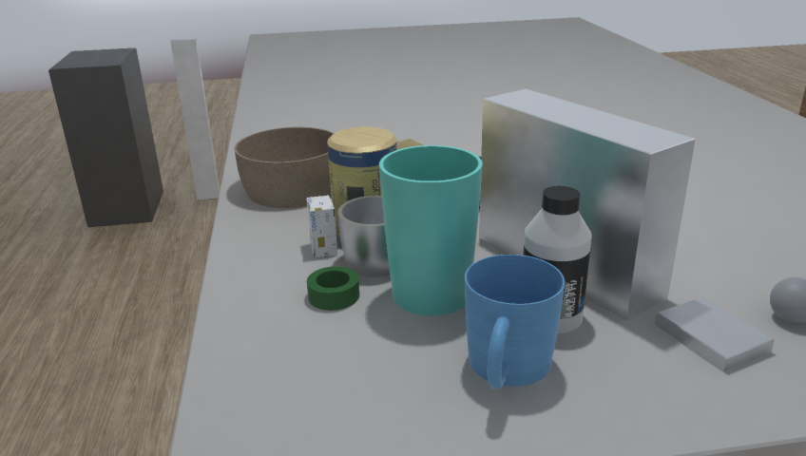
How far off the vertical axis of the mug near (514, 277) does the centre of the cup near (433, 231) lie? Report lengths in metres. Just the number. 0.12
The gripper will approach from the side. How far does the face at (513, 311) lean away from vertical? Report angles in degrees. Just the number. 1
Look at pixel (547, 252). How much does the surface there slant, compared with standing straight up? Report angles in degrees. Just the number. 0
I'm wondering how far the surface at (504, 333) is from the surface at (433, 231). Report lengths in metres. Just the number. 0.13
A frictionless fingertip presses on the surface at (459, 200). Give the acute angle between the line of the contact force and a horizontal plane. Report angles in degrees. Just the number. 2
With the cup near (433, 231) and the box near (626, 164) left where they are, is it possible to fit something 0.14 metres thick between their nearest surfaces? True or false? False.
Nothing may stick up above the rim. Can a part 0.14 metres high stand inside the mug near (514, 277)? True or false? False.
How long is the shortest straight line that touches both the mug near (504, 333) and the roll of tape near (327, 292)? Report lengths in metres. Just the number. 0.12
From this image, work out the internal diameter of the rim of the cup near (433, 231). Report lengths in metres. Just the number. 0.08
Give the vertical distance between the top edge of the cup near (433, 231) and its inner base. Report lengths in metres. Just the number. 0.13
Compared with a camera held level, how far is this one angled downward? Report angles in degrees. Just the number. 26
